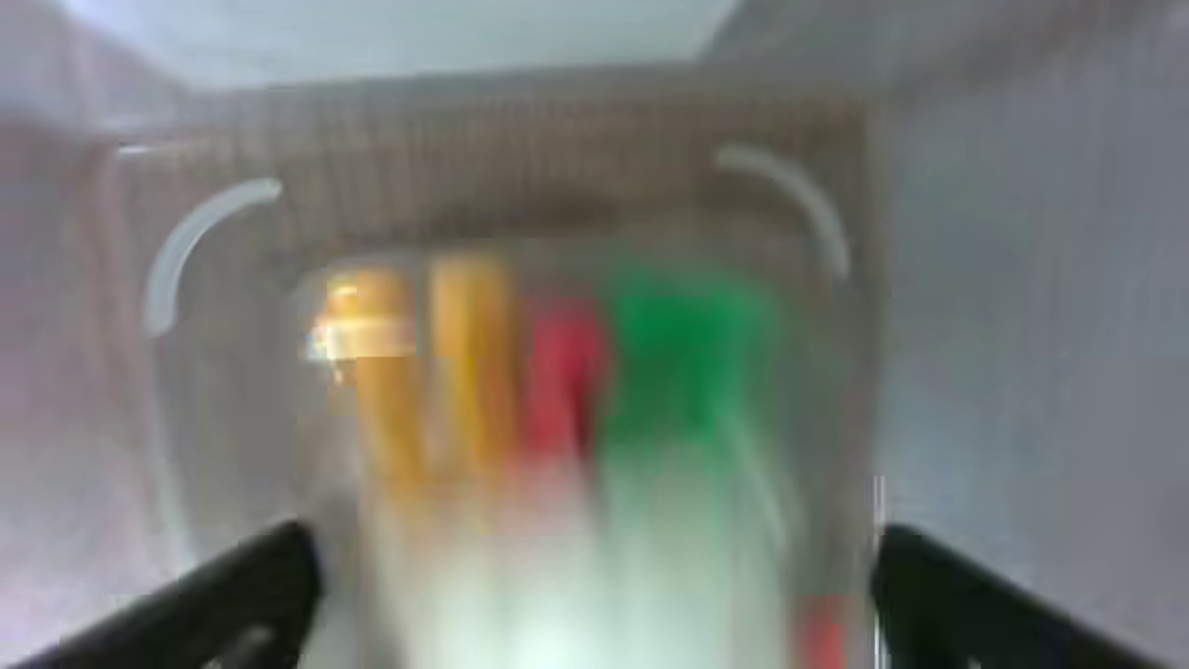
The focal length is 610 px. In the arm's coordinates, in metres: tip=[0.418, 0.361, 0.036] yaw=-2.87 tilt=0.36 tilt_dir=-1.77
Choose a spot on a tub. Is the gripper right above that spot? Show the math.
Tub: pixel (744, 391)
Where the gripper would land: (557, 464)
Offset right in the picture ≈ 0.043 m
Offset up in the picture ≈ 0.016 m
Picture right, in the arm's axes = (cos(yaw), sin(yaw)) = (cos(-2.87), sin(-2.87)) = (-0.963, -0.268)
Picture up, in the arm's axes = (-sin(yaw), cos(yaw)) = (0.268, -0.963)
Move = offset right · picture right + offset up · picture up = 0.043 · (-0.963, -0.268) + 0.016 · (0.268, -0.963) = (-0.037, -0.027) m
Goal = tip + move = (0.418, 0.361) + (-0.037, -0.027) = (0.381, 0.334) m
Length of the move = √((-0.037)² + (-0.027)²) = 0.046 m
Lined up (within 0.02 m)? 0.046 ≥ 0.02, so no
